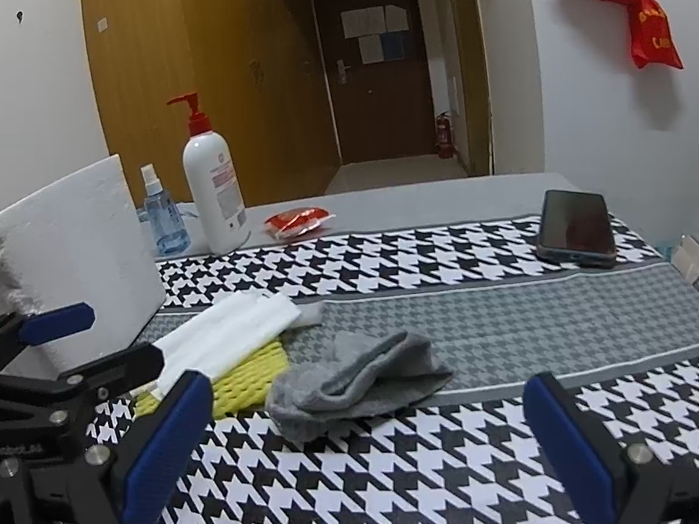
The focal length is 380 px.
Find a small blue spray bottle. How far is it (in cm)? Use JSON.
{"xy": [162, 218], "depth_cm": 45.4}
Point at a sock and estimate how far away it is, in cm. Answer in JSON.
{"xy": [354, 388], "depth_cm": 17.2}
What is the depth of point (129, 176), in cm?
147.7
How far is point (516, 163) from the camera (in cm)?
157.1
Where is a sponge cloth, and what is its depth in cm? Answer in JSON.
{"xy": [239, 382], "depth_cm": 21.7}
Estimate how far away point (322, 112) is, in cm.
328.3
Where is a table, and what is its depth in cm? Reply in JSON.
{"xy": [458, 492], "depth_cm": 14.7}
